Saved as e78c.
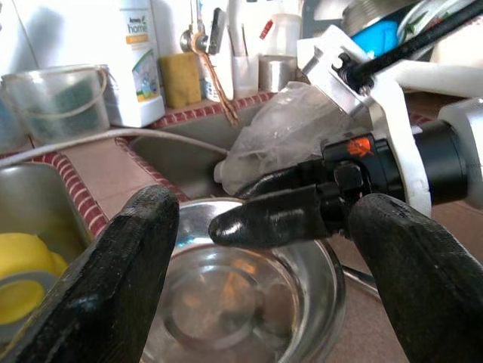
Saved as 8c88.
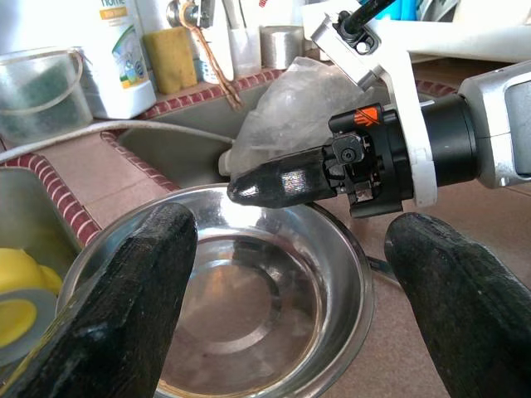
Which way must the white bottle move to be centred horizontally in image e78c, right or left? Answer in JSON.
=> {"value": "right"}
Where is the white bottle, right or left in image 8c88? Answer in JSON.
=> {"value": "left"}
